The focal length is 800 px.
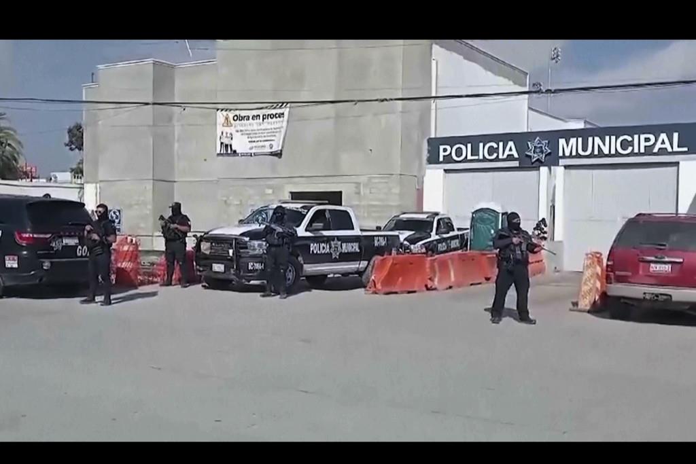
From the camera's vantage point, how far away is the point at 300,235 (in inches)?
674

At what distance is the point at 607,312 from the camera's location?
1462 cm

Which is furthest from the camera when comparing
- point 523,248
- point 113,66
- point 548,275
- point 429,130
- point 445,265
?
point 113,66

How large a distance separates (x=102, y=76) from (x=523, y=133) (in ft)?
72.4

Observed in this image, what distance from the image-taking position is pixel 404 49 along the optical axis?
95.8 feet

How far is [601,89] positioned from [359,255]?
7617 mm

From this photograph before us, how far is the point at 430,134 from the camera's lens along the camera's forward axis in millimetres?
30219

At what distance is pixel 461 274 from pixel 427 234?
3.08 m

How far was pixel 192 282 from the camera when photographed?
18.5 meters

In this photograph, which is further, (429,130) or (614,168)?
(429,130)

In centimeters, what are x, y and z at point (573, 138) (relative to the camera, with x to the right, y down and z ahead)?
(734, -305, 2594)

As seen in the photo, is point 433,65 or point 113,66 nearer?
point 433,65

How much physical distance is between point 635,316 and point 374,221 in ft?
54.1

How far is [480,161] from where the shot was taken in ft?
90.8

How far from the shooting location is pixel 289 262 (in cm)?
1659

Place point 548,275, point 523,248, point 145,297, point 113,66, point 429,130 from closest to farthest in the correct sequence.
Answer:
point 523,248
point 145,297
point 548,275
point 429,130
point 113,66

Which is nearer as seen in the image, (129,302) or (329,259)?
(129,302)

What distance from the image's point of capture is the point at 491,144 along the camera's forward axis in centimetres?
2747

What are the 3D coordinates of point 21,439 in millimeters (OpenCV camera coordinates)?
(-2500, 1587, 6098)

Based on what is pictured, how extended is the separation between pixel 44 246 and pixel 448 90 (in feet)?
65.9

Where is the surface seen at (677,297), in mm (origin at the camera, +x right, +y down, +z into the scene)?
(5185, 1038, 12539)

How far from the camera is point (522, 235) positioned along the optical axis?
502 inches

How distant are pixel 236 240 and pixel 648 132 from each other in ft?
47.5
